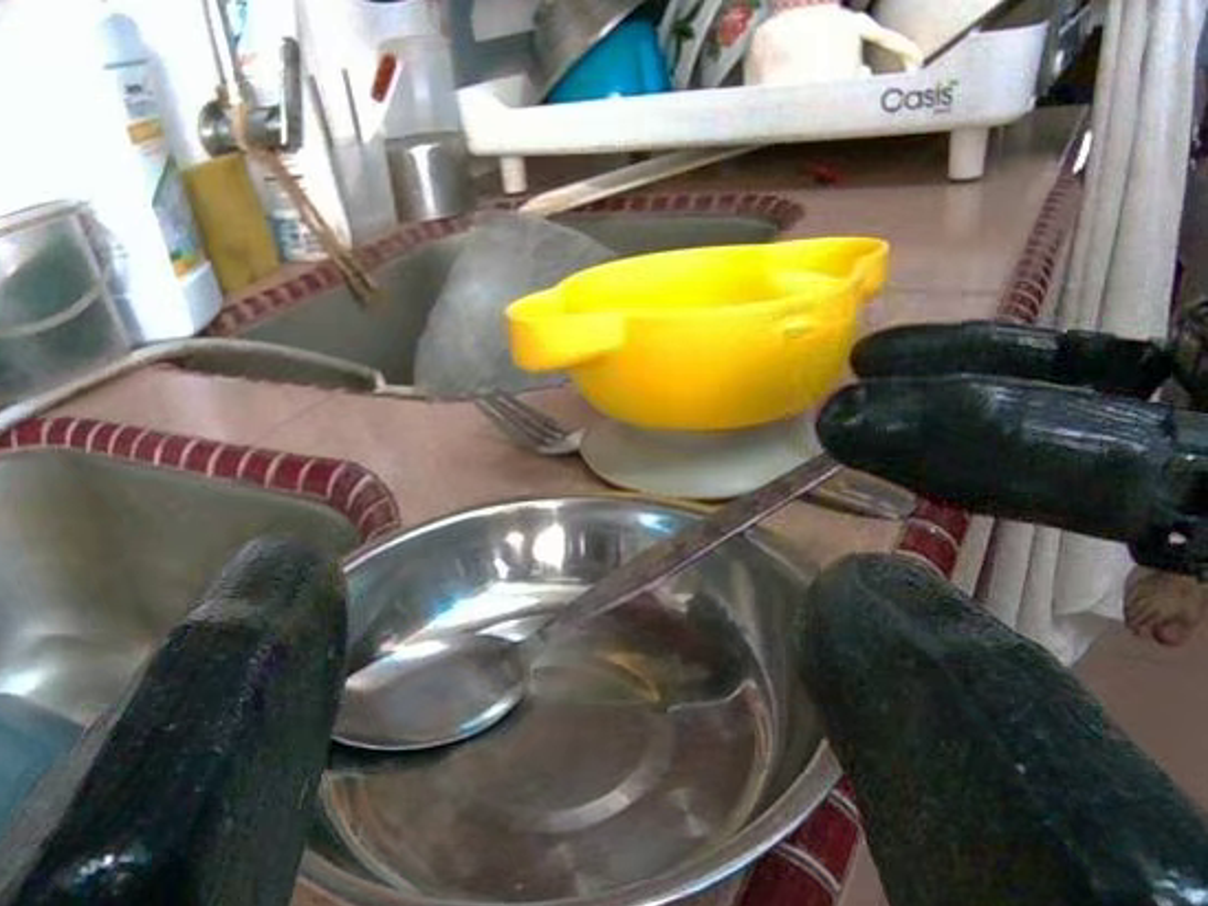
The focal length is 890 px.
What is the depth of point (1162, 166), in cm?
63.5
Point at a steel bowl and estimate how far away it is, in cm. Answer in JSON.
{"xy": [604, 803], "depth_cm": 20.8}
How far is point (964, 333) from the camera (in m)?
0.235
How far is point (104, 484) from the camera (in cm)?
47.1
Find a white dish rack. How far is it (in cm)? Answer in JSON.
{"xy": [980, 86], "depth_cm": 59.3}
